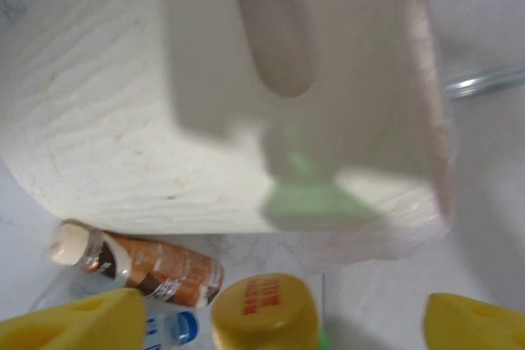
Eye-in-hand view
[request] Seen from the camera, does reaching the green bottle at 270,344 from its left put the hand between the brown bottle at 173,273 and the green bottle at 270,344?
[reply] Yes
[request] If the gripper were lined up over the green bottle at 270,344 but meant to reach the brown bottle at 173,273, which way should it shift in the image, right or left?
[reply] Left
